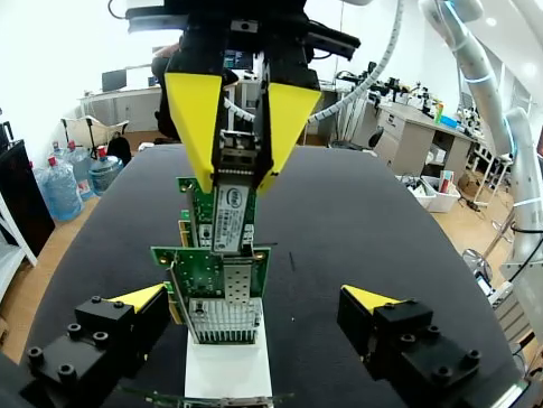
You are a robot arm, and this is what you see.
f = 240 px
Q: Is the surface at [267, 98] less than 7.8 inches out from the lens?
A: yes
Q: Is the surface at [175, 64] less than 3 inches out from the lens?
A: no
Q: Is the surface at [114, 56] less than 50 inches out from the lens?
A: no
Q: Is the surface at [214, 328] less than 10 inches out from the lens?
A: yes
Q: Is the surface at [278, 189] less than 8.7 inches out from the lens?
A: no
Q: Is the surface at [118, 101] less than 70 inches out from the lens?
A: no
